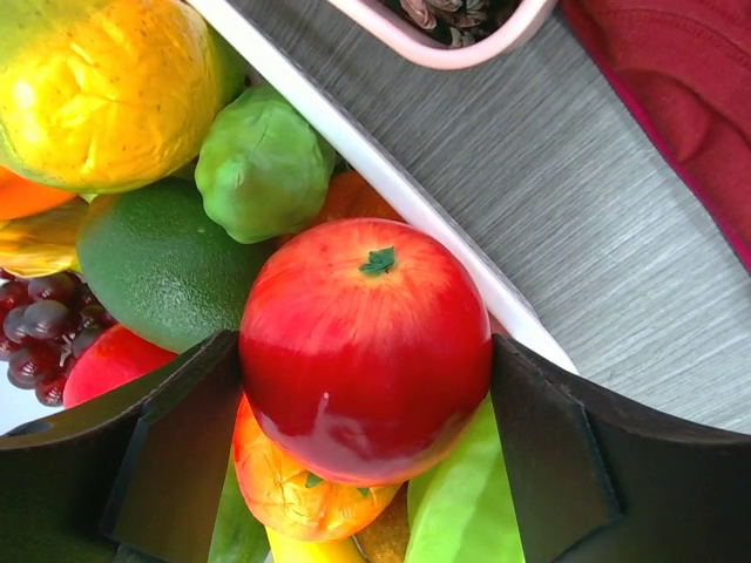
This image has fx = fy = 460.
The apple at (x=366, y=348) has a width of 6.9 cm.
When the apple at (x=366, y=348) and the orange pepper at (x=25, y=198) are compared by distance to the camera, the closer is the apple.
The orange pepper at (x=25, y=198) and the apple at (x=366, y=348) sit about 16.4 cm from each other.
